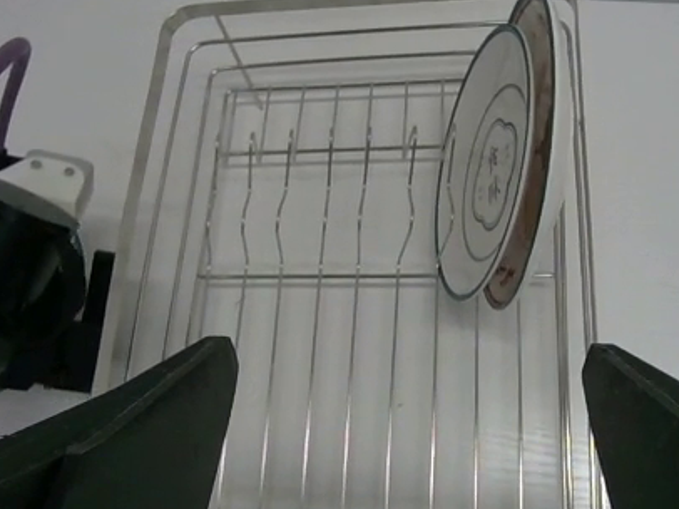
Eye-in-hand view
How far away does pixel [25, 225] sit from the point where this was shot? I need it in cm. 34.4
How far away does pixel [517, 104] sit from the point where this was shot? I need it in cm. 38.0
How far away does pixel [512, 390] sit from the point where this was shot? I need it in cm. 46.2
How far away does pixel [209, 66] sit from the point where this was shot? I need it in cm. 63.5
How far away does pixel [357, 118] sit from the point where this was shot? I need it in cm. 57.3
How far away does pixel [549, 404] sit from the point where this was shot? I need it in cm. 45.2
